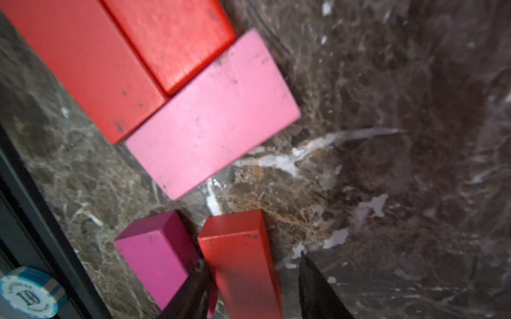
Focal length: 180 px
(1) Say whether the red block located at (240, 270) is less than 2.3 centimetres from the pincer tips. True or false?
Solution: True.
